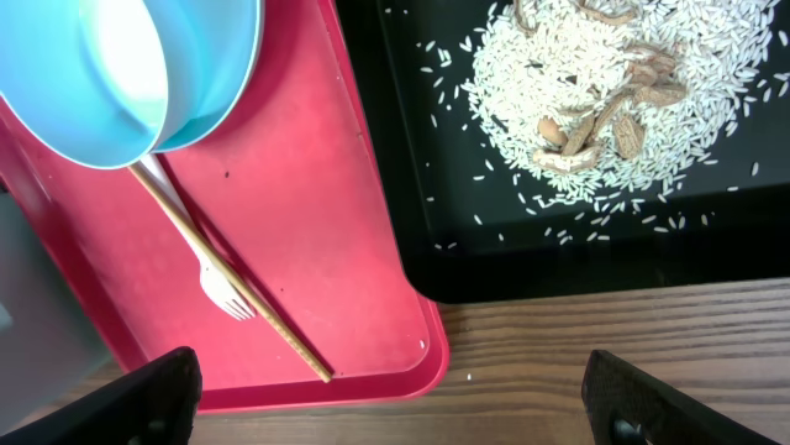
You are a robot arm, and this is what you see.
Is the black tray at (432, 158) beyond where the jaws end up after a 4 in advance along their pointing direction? yes
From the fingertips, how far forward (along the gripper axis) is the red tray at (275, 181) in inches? 7.0 in
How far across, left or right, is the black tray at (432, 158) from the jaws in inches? right: 0.9 in
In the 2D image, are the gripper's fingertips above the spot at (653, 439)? yes
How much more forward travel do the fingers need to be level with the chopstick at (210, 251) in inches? 7.1 in
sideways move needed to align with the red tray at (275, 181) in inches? left: 3.0 in
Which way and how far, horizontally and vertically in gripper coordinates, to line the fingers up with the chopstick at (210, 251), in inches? left: 5.2 in, then down: 2.7 in
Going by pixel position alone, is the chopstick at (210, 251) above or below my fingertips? above
